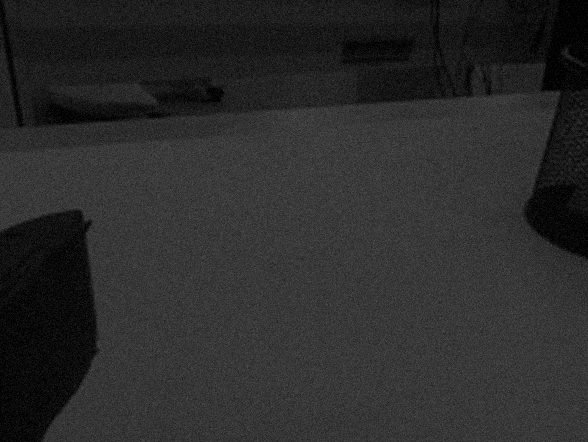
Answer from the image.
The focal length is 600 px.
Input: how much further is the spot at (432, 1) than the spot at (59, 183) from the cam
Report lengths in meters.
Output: 1.23 m
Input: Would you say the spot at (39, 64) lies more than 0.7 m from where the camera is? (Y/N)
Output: Y
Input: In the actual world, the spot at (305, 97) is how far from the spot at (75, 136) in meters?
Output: 1.82 m
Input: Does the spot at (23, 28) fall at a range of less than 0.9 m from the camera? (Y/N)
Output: N
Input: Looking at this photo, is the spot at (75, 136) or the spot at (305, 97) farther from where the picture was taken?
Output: The spot at (305, 97)
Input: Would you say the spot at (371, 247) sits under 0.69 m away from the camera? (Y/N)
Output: Y
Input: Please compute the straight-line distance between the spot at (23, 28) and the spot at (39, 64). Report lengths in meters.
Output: 0.08 m
